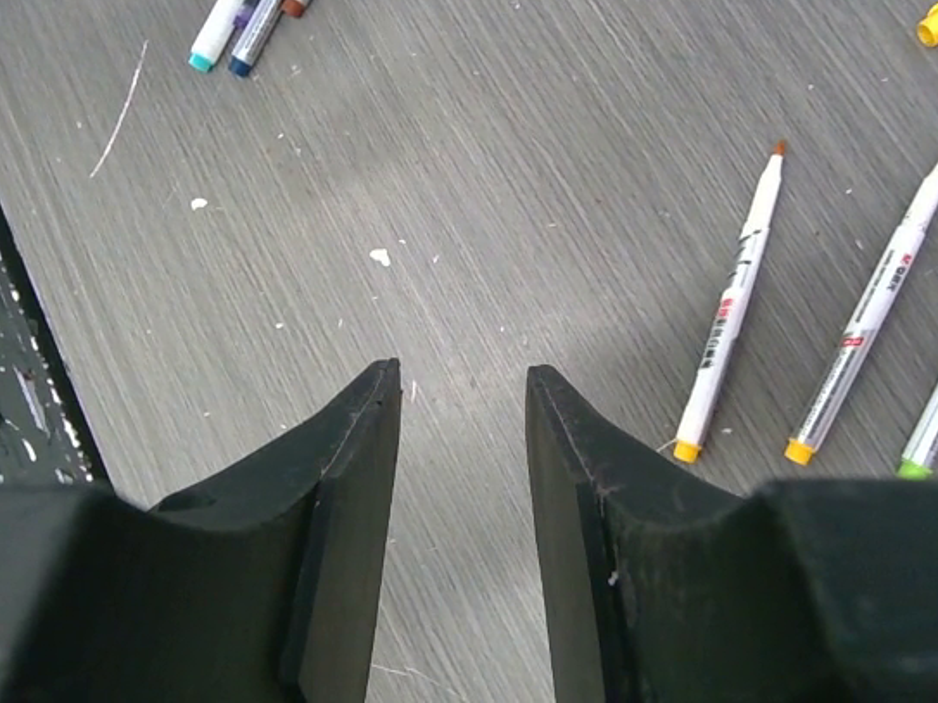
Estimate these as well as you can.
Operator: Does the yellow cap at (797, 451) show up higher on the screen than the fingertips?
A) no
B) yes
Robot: A
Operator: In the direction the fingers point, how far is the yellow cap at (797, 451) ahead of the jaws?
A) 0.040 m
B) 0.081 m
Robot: A
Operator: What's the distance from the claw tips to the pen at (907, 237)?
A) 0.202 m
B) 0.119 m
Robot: A
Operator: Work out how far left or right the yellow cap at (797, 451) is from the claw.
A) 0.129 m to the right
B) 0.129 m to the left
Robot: A
